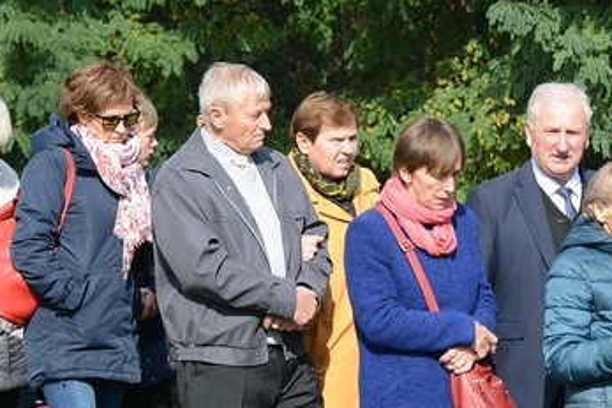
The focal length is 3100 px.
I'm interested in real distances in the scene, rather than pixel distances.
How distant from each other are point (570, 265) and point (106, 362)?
2489mm

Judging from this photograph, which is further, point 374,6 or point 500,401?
point 374,6

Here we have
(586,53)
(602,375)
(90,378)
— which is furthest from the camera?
(586,53)

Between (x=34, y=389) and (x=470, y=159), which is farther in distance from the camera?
(x=470, y=159)

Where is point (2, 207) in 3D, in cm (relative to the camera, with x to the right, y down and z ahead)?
(-127, 2, 1297)

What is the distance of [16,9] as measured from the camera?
35.5m

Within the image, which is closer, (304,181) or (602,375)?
(602,375)

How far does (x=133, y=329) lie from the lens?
493 inches

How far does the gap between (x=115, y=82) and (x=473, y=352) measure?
95.6 inches

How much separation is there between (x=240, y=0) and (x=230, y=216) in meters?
25.3

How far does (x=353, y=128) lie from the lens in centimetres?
1224

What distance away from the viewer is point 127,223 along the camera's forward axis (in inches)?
492

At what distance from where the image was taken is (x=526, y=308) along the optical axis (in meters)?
11.8

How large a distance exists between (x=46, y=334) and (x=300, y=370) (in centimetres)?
126

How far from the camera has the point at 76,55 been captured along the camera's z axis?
3501 cm

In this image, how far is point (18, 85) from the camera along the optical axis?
34599 mm

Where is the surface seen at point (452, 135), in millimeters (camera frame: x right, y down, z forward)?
(518, -243, 10956)

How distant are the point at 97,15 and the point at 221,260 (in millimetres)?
25655

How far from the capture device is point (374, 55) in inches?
1480

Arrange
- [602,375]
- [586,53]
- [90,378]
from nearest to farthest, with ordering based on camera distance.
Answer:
1. [602,375]
2. [90,378]
3. [586,53]

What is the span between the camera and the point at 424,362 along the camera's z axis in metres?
10.7

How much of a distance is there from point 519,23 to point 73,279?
21.6m

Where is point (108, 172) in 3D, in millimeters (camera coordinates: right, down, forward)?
(-788, -126, 12398)
